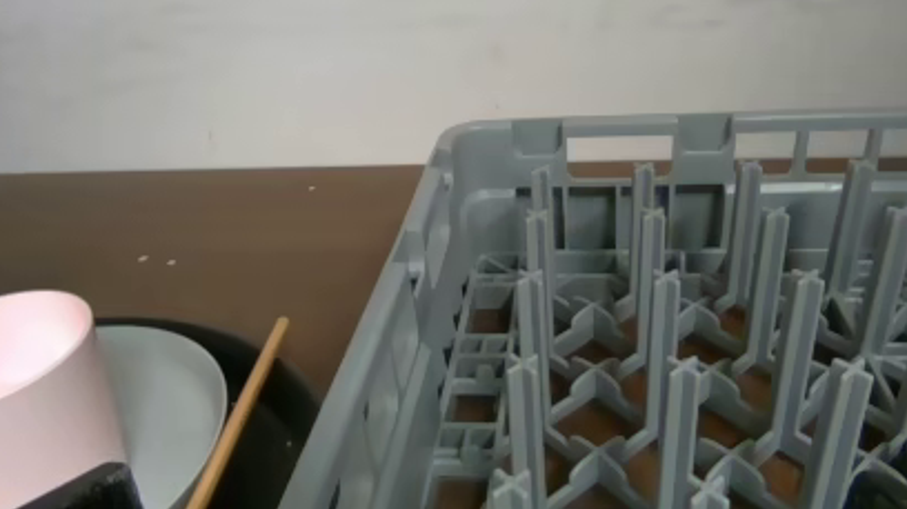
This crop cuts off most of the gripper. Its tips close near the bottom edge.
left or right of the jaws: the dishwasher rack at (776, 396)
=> Right
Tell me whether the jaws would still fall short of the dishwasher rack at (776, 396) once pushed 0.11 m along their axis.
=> Yes
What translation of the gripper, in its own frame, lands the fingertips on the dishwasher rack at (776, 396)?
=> 0.125 m right; 0.117 m down; 0.181 m forward
